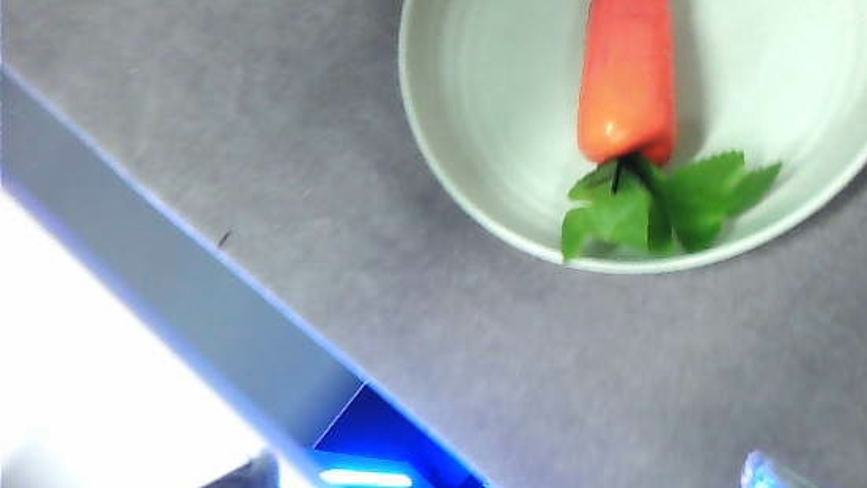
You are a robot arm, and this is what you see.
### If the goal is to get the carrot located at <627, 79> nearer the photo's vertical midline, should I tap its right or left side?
right

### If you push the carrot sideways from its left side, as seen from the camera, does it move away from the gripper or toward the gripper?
away from the gripper

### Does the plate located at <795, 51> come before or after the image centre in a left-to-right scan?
after

